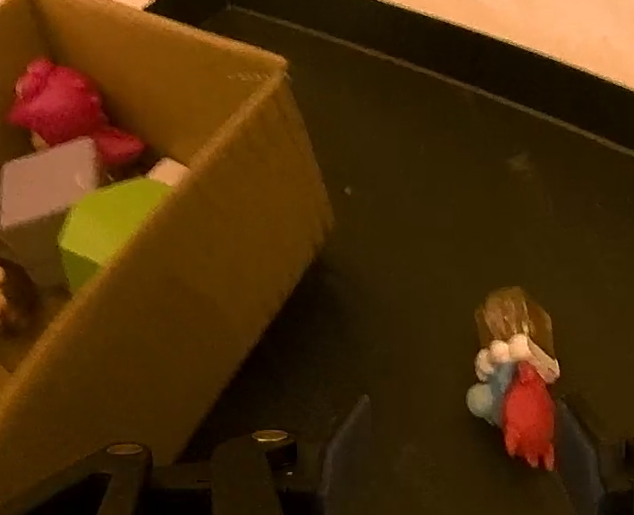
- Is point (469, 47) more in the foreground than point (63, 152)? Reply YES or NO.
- NO.
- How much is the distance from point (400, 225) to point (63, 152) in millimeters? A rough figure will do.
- Roughly 151 mm.
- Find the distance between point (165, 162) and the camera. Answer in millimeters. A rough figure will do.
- Roughly 296 mm.
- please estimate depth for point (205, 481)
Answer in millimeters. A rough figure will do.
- Roughly 91 mm.
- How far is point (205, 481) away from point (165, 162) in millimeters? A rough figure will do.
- Roughly 224 mm.
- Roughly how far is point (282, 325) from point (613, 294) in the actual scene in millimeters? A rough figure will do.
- Roughly 135 mm.
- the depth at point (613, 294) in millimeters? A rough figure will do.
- Roughly 246 mm.
